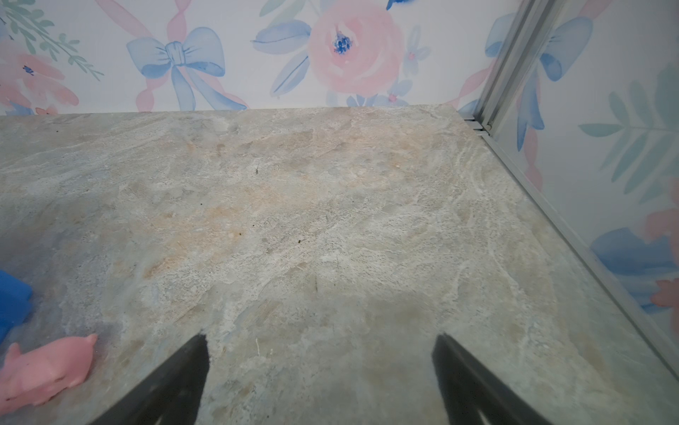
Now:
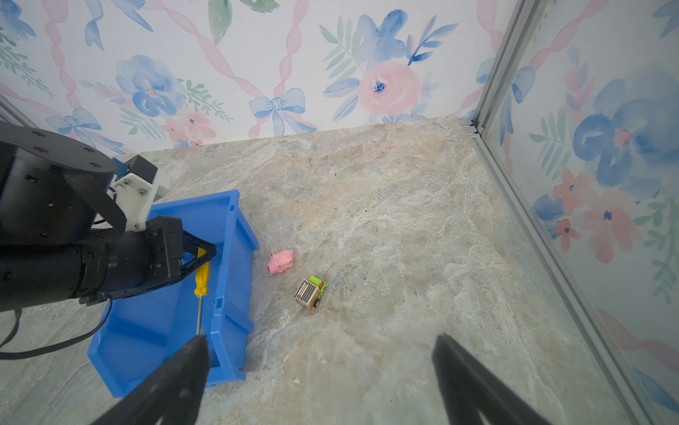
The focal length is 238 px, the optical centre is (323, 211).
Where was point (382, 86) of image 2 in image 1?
[346, 43]
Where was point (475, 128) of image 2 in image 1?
[480, 124]
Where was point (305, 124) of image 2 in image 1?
[227, 96]
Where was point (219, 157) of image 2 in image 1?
[68, 132]
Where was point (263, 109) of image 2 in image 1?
[154, 61]
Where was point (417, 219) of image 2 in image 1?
[401, 265]
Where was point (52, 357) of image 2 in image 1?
out of view
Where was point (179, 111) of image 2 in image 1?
[2, 48]
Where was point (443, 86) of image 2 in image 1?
[437, 55]
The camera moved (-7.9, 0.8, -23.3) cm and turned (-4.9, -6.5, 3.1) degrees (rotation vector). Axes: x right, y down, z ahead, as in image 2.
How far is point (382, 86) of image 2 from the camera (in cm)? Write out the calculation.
Same point in image 1: (346, 43)
Lens distortion: small, but non-square pixels can throw off triangulation
Depth ≈ 56.3 cm
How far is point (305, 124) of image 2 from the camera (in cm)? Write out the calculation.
Same point in image 1: (227, 96)
Lens distortion: small, but non-square pixels can throw off triangulation
Depth ≈ 63.5 cm
